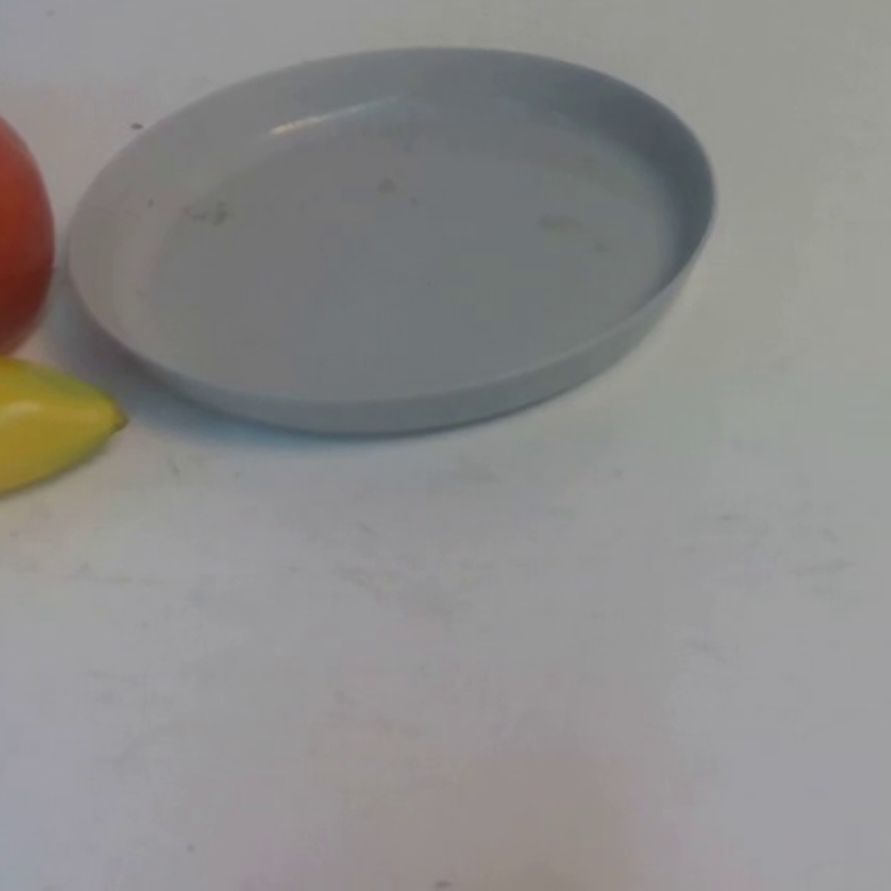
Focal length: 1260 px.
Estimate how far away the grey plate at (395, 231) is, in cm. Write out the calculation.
Actual span ≈ 18.1 cm
Edge pixels: (71, 279), (712, 207)
Span in the image = √((712 - 71)² + (279 - 207)²) = 645 px
Distance = focal length · actual span / span in the image = 1260 · 18.1 / 645 = 35.4 cm
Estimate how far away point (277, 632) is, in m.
0.274
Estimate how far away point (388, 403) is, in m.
0.305
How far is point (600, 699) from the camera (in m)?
0.261
